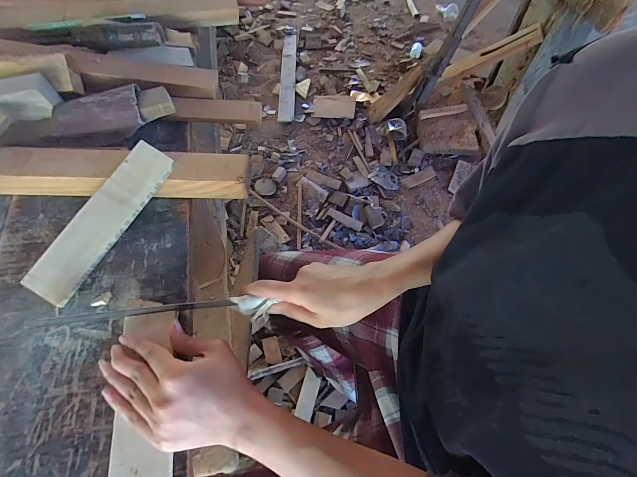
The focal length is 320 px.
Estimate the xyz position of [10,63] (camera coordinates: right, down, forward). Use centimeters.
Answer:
(-39.2, -22.3, 41.2)

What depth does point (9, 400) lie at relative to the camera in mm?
296

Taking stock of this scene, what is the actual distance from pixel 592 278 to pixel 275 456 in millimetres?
280

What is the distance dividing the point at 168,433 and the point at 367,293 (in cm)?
21.5

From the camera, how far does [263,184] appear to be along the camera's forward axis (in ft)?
4.251

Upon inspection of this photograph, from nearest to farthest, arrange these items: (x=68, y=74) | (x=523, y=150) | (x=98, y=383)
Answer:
1. (x=523, y=150)
2. (x=98, y=383)
3. (x=68, y=74)

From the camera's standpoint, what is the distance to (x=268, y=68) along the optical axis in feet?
5.420

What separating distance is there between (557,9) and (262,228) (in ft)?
4.044

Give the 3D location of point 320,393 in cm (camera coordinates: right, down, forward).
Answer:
(0.5, 45.7, 95.5)

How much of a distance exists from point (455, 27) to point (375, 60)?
2.152 ft

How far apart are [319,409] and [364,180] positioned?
83.4 centimetres

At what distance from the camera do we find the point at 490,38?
74.54 inches

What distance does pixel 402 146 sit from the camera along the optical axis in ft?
4.546

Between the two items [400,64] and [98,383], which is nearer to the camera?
[98,383]

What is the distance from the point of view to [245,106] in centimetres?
49.3

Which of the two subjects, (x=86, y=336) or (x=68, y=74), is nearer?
(x=86, y=336)

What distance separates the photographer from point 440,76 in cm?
127.1

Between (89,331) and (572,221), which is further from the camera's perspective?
(89,331)

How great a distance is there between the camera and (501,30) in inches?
72.77

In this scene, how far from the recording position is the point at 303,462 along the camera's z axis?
285mm

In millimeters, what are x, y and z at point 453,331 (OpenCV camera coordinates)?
(127, 88, 306)

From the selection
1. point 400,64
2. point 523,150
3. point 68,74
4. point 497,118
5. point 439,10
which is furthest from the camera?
point 439,10

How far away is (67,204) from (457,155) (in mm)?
1356
